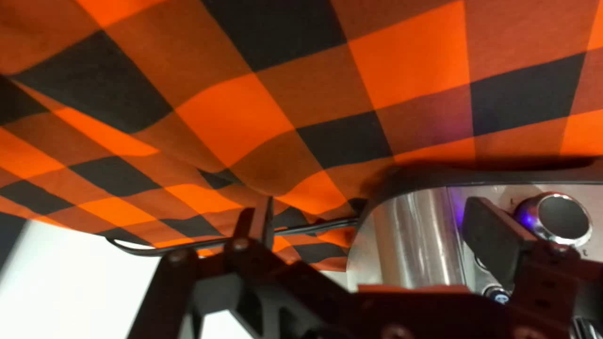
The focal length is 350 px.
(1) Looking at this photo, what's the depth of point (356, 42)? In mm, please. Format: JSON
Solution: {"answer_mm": 126}
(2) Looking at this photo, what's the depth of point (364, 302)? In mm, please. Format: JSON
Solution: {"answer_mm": 84}
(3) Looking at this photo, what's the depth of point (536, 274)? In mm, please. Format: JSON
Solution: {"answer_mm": 95}
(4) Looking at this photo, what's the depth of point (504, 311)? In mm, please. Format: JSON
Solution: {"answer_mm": 79}
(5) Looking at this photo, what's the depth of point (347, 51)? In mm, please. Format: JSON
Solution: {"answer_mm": 130}
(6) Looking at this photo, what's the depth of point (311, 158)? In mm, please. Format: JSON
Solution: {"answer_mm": 187}
